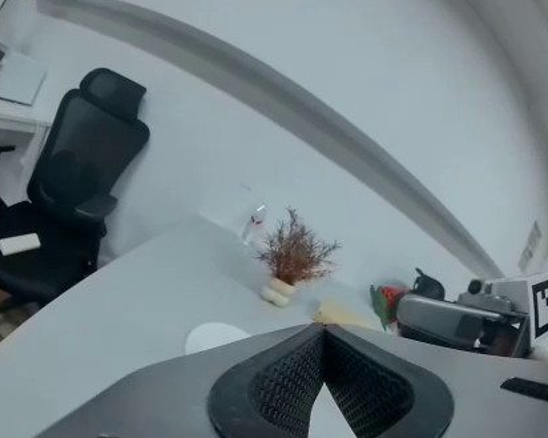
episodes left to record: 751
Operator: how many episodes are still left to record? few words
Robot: 751 episodes left
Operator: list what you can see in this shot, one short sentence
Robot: There's an office chair, a white table, a bushy dried-looking plant, a clear bottle, a flat white disc, a silver and black machine, and the gripper's black fingers.
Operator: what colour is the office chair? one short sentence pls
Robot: The office chair is black.
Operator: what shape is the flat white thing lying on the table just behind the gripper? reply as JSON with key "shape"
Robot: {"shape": "round"}
Operator: i need the depth for the point at (391, 298)
Report lengths in centimetres.
Robot: Depth: 14.2 centimeters.
Operator: Tell me the distance from the camera to the small white round plate at (218, 338). Report lengths in centimetres.
Robot: 34.9 centimeters.
